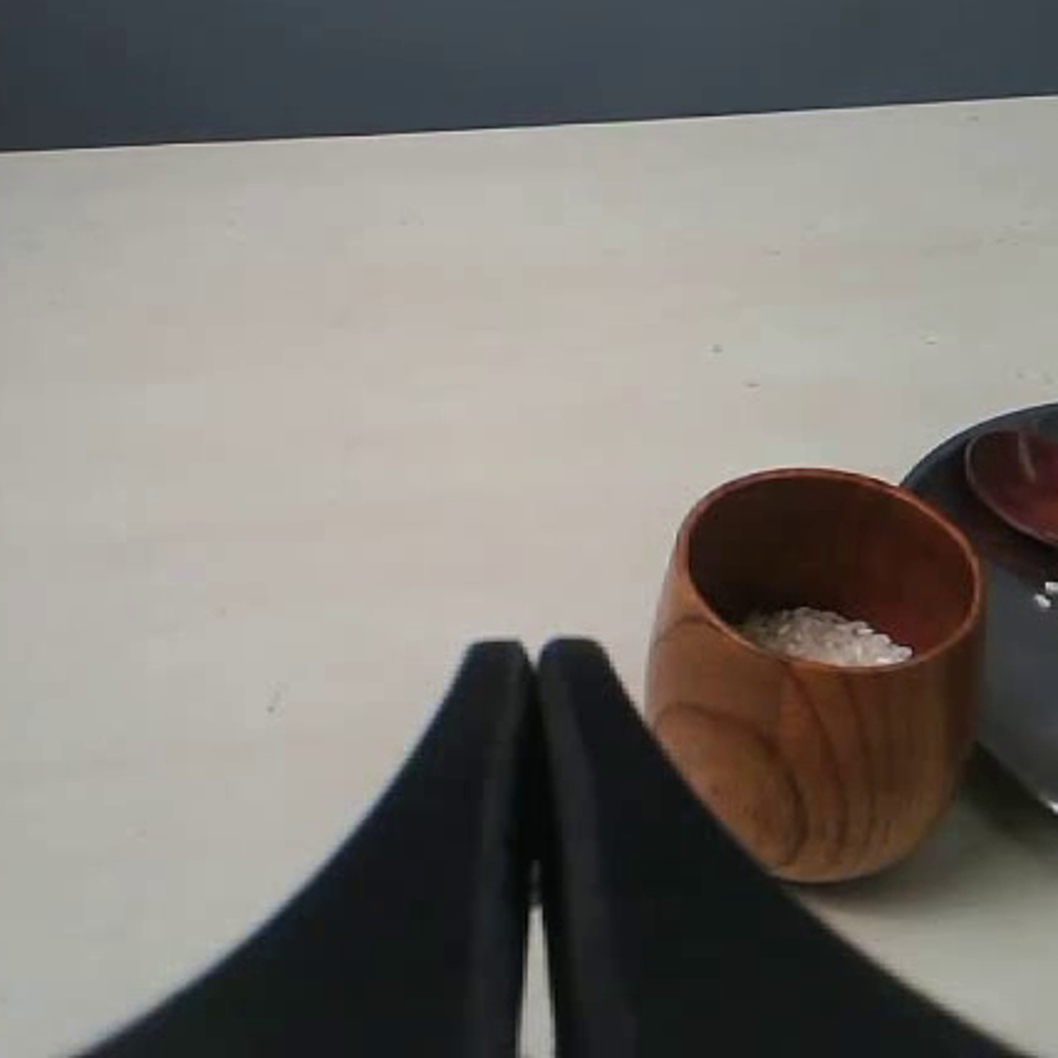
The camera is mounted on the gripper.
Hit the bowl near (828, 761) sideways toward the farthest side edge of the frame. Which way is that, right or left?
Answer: left
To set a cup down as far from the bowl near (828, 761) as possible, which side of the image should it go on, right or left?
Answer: left
